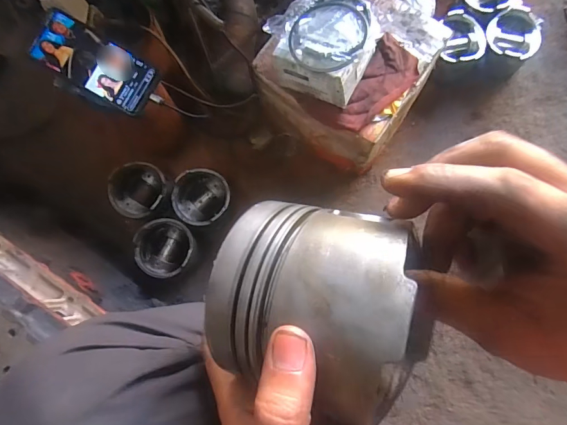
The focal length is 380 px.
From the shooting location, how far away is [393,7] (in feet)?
1.897

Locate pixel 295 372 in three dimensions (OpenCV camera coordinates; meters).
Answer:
(0.004, 0.058, 0.139)

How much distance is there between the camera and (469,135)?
0.734 metres

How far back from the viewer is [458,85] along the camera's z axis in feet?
2.298

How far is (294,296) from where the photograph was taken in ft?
0.502

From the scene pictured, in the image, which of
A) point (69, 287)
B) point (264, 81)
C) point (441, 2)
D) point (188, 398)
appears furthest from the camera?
point (441, 2)

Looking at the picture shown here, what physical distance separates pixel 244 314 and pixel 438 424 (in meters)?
0.612

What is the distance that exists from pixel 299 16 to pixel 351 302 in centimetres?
46.3

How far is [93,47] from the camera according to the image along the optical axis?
1.688 ft

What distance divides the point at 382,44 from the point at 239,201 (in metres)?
0.349

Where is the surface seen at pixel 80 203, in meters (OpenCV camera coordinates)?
(-0.362, -0.017, 0.684)

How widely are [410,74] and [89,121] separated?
621mm

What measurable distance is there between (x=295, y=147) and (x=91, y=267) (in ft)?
1.276

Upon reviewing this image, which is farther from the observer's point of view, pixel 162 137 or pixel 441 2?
pixel 441 2

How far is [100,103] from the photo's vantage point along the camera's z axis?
1.735ft

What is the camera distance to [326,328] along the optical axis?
0.145 m

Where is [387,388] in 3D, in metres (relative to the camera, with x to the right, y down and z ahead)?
(0.053, 0.090, 0.196)

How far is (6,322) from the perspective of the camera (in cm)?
36.9

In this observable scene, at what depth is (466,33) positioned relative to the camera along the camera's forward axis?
0.703 metres

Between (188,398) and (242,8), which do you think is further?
(242,8)

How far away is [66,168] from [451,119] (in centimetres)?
73.6

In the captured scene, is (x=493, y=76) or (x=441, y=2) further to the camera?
(x=441, y=2)

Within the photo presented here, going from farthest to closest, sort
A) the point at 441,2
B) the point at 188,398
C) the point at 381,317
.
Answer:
the point at 441,2 → the point at 188,398 → the point at 381,317
